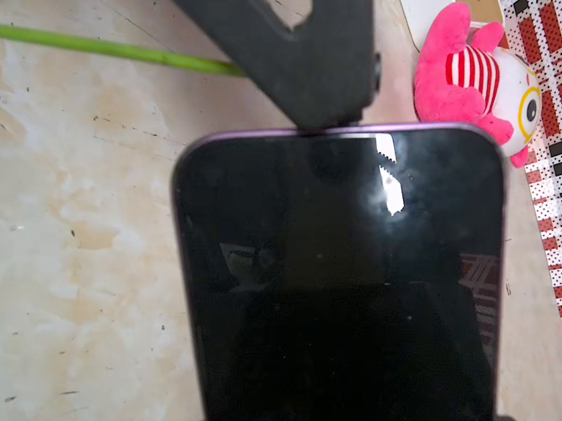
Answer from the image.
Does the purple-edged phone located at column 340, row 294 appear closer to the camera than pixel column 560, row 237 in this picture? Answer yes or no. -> Yes.
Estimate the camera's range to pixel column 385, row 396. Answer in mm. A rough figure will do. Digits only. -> 77
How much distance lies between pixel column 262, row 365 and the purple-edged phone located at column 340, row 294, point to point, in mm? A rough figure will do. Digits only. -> 24
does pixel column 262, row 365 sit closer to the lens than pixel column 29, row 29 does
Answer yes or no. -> Yes.
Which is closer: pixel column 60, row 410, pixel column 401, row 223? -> pixel column 401, row 223
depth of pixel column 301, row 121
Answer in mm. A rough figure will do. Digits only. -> 75
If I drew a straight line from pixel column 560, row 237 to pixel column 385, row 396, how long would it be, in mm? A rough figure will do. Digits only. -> 626
